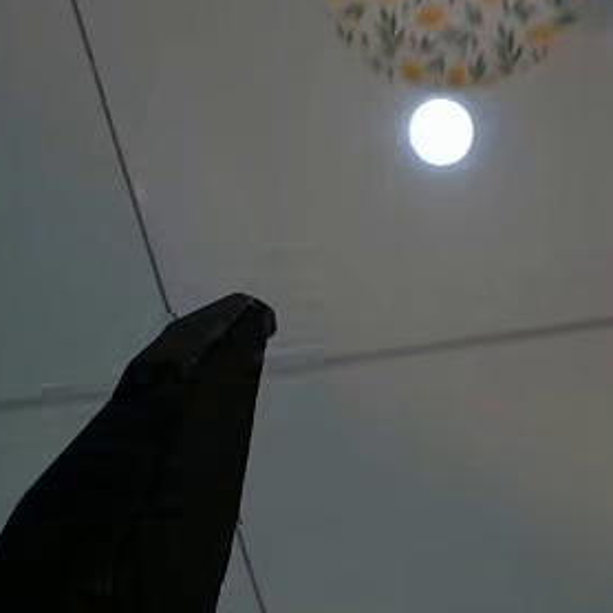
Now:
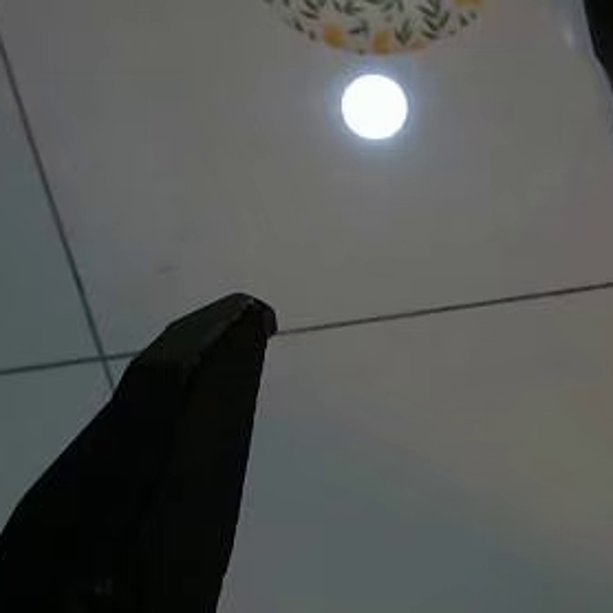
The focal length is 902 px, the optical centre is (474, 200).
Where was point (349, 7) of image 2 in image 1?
[425, 45]
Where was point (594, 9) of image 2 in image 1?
out of view
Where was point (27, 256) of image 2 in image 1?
[120, 283]
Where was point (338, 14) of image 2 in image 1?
[414, 51]
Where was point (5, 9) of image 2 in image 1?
[103, 51]
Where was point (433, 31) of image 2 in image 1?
[506, 66]
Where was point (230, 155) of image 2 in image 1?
[311, 186]
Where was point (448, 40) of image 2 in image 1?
[521, 75]
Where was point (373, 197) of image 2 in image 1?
[447, 226]
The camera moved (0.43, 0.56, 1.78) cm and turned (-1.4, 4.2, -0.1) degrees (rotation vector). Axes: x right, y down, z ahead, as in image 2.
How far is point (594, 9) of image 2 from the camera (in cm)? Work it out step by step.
Same point in image 1: out of view, so can't triangulate
Estimated depth ~ 59.9 cm
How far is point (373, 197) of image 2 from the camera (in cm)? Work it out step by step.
Same point in image 1: (447, 226)
Lens distortion: small
Without the rotation = (447, 226) rotated by (1.4, -4.2, 0.1) degrees = (381, 204)
Shift in x = 381 - 373 = 8 px, too small to triangulate
Estimated depth ~ 64.9 cm
